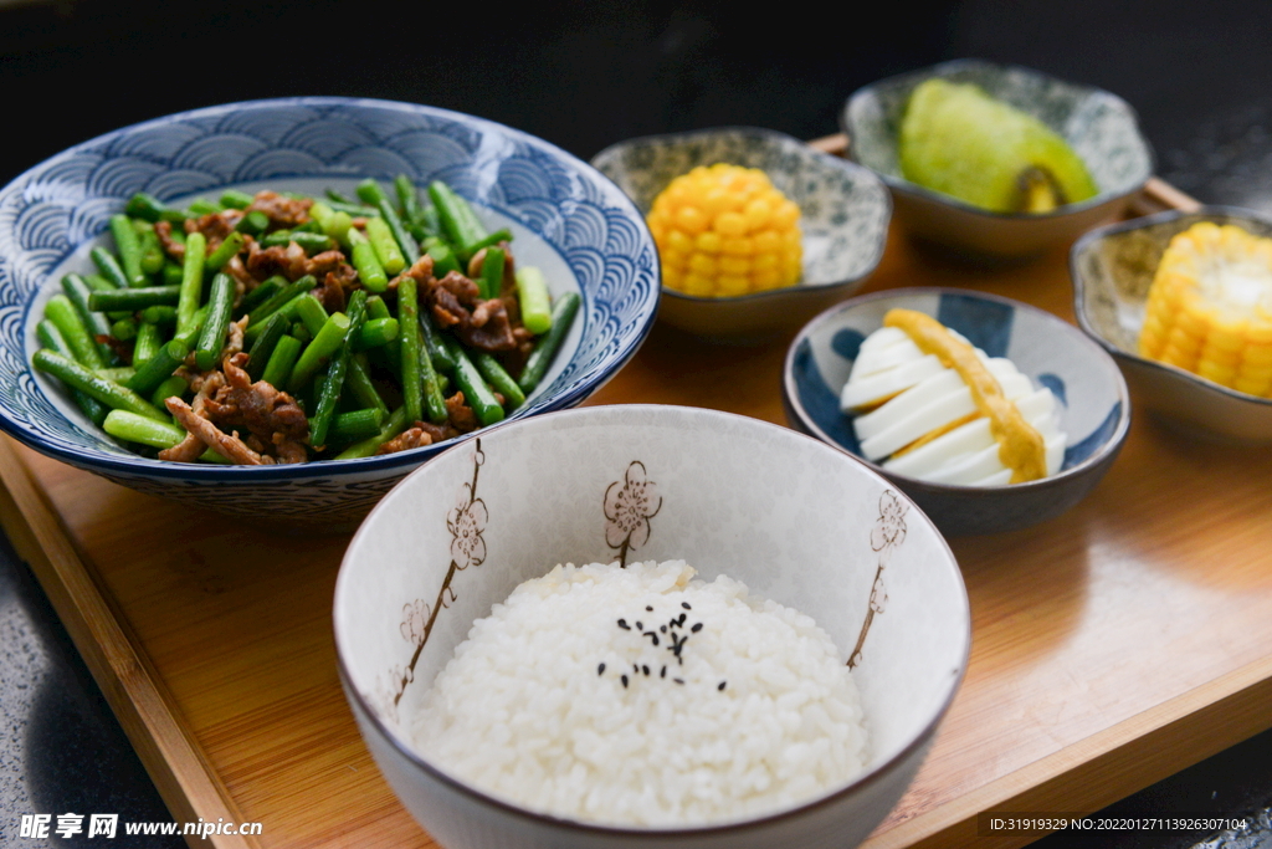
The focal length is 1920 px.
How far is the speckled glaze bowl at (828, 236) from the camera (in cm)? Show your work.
Endpoints: (619, 187), (887, 189)
Physical size ≈ 9.6 cm
Size in the image = sqrt((887 - 619)^2 + (189 - 187)^2) = 268 px
Distance from the camera = focal length * physical size / size in the image = 1920 * 9.6 / 268 = 68.8 cm
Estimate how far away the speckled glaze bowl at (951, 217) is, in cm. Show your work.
Endpoints: (843, 125), (1152, 172)
Physical size ≈ 11.8 cm
Size in the image = sqrt((1152 - 843)^2 + (172 - 125)^2) = 313 px
Distance from the camera = focal length * physical size / size in the image = 1920 * 11.8 / 313 = 72.4 cm
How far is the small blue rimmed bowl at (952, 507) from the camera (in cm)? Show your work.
Endpoints: (784, 405), (1129, 405)
Physical size ≈ 10.6 cm
Size in the image = 1129 - 784 = 345 px
Distance from the camera = focal length * physical size / size in the image = 1920 * 10.6 / 345 = 59.0 cm
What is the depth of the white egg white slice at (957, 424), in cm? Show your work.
Endpoints: (840, 405), (1055, 405)
Physical size ≈ 6.4 cm
Size in the image = 1055 - 840 = 215 px
Distance from the camera = focal length * physical size / size in the image = 1920 * 6.4 / 215 = 57.2 cm
